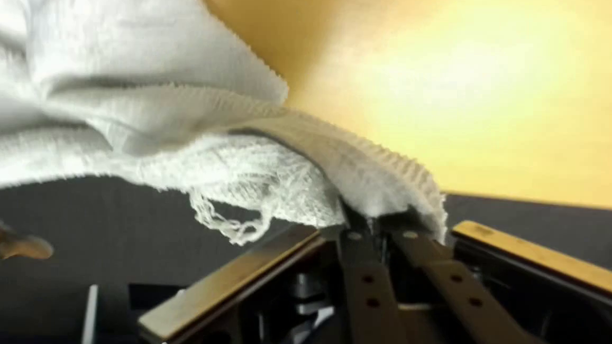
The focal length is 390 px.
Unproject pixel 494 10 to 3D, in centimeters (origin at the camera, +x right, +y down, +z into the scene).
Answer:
(11.8, -10.1, 24.9)

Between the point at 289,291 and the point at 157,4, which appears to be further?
the point at 157,4

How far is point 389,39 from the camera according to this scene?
0.254 m

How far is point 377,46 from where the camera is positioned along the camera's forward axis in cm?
25.6

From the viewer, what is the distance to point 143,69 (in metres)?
0.226

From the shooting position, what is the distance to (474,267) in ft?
0.384

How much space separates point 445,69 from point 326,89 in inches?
3.31

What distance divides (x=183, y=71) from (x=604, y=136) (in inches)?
13.47

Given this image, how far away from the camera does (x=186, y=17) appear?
22.0 centimetres

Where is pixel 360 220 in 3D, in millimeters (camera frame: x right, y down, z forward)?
(20, 18, 142)

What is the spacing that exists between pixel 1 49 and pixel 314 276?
8.65 inches

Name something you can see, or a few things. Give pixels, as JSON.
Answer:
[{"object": "towel", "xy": [164, 104]}]

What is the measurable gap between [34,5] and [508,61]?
29.2 cm

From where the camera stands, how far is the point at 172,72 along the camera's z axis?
233mm

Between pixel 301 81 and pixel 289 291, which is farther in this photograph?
pixel 301 81

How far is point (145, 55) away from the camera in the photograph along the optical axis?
0.223m

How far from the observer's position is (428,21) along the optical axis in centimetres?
24.9

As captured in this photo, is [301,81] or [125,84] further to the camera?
[301,81]
